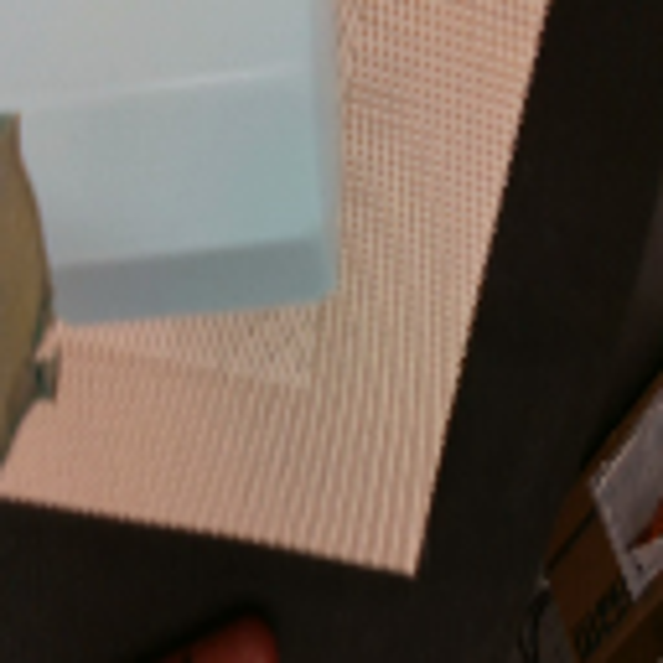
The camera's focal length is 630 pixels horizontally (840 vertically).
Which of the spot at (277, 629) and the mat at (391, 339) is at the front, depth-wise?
mat at (391, 339)
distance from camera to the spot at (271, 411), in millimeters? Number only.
175
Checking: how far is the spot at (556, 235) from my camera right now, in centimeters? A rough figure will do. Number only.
16
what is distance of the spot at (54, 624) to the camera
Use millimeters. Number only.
205
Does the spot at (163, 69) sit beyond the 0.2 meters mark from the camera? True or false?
False.
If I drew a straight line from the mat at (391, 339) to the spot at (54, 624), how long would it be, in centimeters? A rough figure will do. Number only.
13
